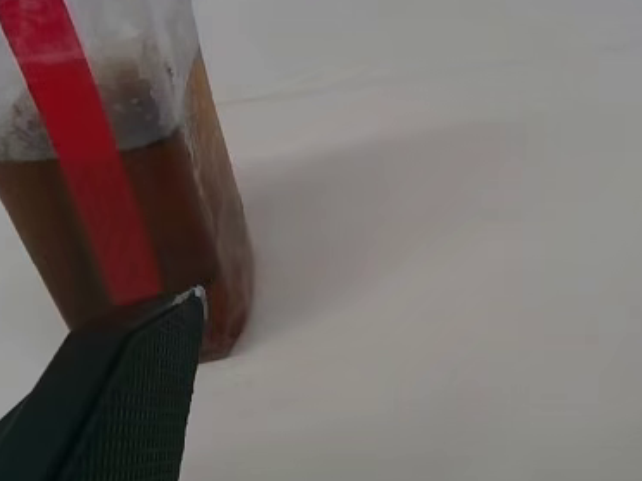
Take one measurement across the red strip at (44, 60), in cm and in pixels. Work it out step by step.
Physical size: about 1.1 cm
Opposite edges: (23, 70), (80, 45)
Size in the image = sqrt((80 - 23)^2 + (70 - 45)^2) = 62 px
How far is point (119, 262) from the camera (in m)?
0.15
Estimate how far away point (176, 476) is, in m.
0.09
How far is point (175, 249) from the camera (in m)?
0.15
